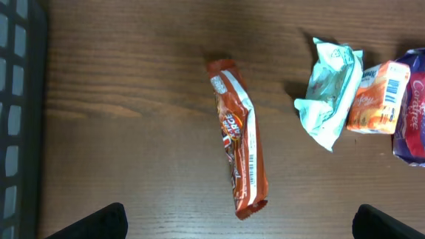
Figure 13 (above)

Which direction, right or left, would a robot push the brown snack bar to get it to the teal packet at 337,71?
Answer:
right
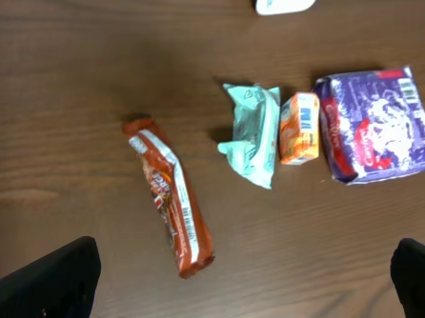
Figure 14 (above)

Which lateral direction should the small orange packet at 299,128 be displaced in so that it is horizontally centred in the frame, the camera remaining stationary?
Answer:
left
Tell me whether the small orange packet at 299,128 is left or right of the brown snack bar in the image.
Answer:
right
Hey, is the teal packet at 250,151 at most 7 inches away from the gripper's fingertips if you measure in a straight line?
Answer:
no
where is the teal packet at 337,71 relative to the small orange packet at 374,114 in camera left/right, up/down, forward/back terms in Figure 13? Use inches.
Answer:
left 1.3 inches, then up 1.9 inches, then forward 0.4 inches
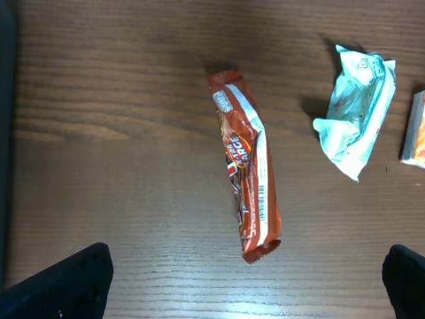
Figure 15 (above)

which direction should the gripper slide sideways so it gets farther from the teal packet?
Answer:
left
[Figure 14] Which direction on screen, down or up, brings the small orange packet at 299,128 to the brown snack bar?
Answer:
down
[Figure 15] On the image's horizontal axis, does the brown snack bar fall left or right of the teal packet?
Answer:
left
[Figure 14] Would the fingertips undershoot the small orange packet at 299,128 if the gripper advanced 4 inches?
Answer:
yes
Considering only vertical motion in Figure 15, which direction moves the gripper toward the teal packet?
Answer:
up
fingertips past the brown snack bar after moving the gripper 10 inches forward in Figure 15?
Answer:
yes
